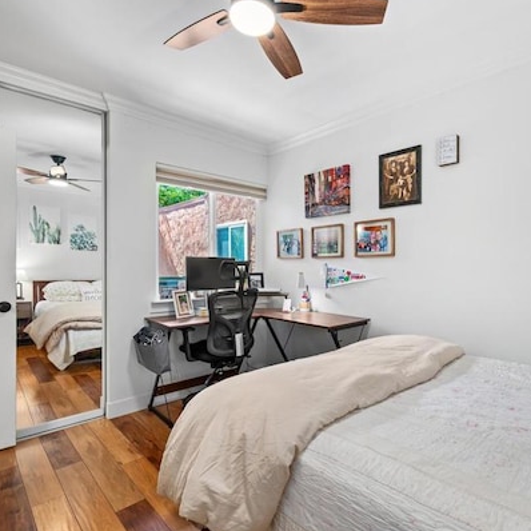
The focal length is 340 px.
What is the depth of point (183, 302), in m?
3.109
